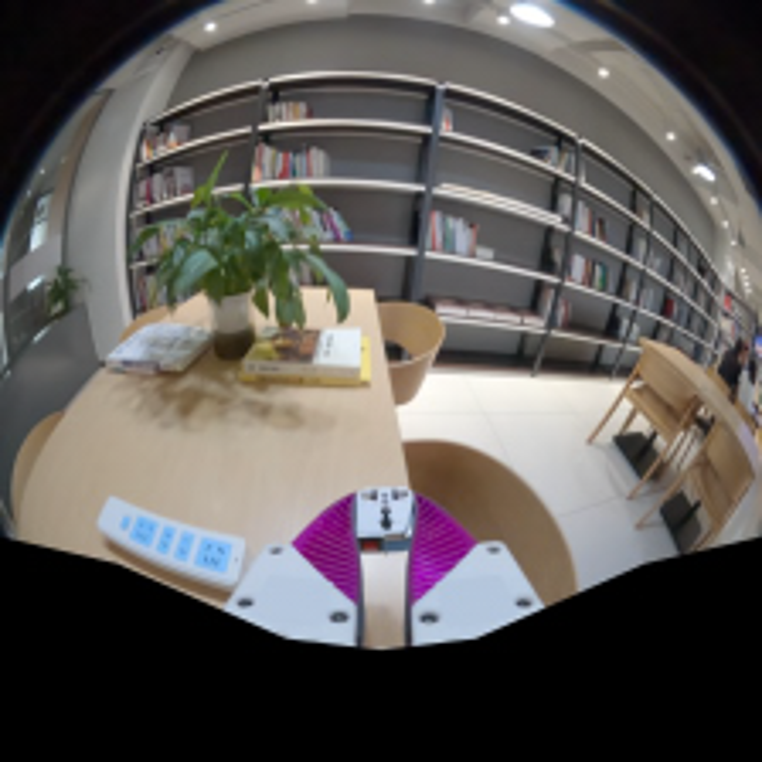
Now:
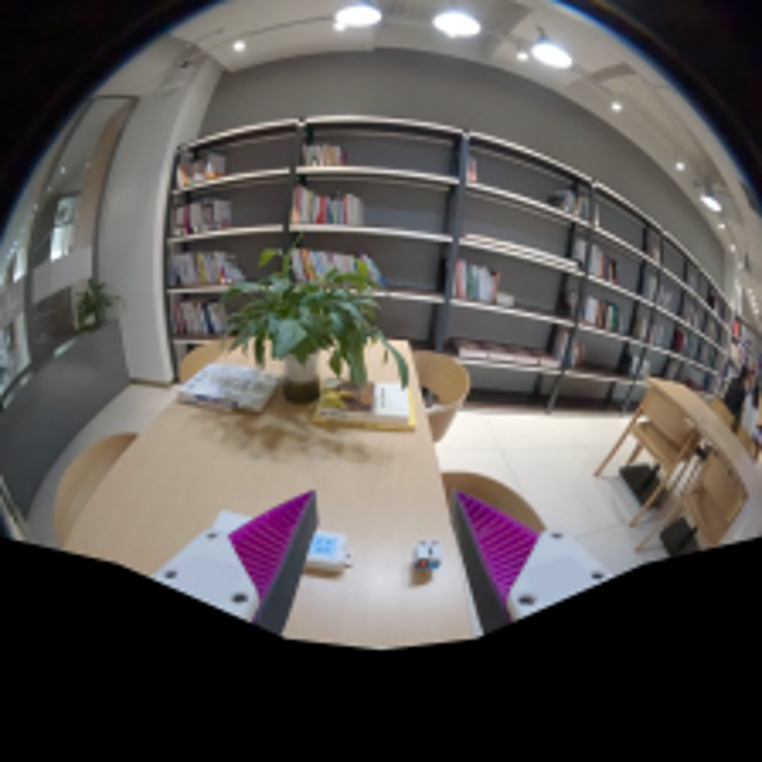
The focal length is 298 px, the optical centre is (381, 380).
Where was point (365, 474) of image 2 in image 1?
[294, 445]
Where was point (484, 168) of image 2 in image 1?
[461, 120]
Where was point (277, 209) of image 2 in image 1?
[238, 169]
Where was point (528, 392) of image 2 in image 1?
[512, 354]
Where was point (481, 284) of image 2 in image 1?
[458, 236]
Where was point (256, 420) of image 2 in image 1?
[177, 382]
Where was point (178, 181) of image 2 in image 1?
[142, 155]
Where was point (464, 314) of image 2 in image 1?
[440, 267]
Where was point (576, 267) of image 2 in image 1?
[561, 221]
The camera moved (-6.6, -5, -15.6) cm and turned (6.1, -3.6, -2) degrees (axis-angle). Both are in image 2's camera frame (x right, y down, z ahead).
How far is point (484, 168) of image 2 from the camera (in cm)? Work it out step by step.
In image 1: (461, 120)
Lens distortion: too large to triangulate
Estimated depth ~ 167.5 cm
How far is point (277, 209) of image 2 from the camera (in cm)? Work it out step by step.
In image 1: (238, 169)
Lens distortion: too large to triangulate
Estimated depth ~ 184.2 cm
